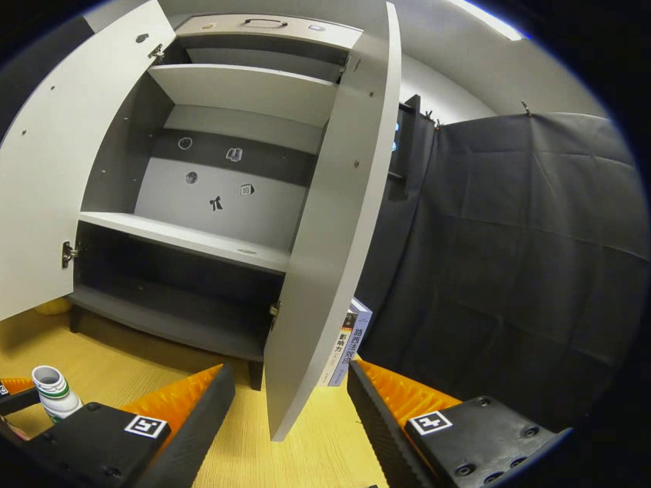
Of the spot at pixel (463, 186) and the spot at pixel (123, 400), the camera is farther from the spot at pixel (463, 186).
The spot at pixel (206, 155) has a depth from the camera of 58.4 centimetres.
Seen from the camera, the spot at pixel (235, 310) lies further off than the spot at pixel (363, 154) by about 41.8 centimetres.
